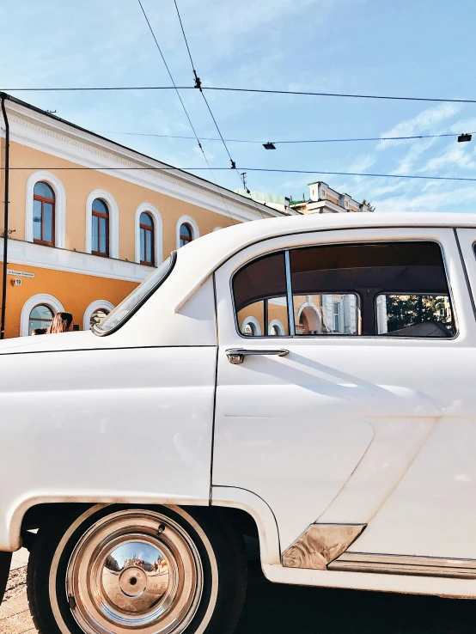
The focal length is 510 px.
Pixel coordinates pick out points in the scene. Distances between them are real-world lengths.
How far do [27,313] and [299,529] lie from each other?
15834 mm

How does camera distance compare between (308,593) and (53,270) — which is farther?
(53,270)

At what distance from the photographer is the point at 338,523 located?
1896 mm

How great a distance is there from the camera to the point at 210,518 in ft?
6.64

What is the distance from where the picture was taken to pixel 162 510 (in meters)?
2.01

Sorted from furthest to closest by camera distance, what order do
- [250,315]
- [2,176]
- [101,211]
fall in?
1. [101,211]
2. [2,176]
3. [250,315]

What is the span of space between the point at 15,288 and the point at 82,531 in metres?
15.4

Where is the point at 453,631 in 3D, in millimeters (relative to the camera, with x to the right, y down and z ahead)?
(1005, 1471, 2404)

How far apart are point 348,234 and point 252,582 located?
6.96 ft

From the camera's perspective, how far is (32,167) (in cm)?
1662

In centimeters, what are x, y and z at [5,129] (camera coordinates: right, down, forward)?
(-720, -582, 1595)

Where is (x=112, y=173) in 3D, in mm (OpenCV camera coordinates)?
(-4705, -5417, 19375)

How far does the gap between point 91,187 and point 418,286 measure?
1783 centimetres

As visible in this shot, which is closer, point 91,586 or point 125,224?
point 91,586

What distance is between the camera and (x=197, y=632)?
1993 mm

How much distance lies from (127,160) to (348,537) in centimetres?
1972

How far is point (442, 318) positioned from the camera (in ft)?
7.20

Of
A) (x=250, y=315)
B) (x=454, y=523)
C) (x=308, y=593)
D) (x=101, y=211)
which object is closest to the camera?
(x=454, y=523)

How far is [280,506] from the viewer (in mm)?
1903

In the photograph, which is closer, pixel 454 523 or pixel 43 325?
pixel 454 523

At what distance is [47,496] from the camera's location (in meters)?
1.94

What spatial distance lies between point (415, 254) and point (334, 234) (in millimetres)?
422

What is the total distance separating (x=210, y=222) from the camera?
78.3ft
